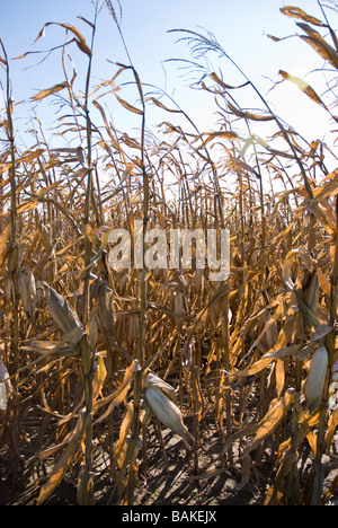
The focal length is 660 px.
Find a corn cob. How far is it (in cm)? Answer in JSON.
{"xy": [316, 378], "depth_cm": 210.0}
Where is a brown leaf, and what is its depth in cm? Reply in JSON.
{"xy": [303, 87], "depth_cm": 207.1}
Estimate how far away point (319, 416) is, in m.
2.21
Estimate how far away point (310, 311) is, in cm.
217.1
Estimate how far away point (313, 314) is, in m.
2.18
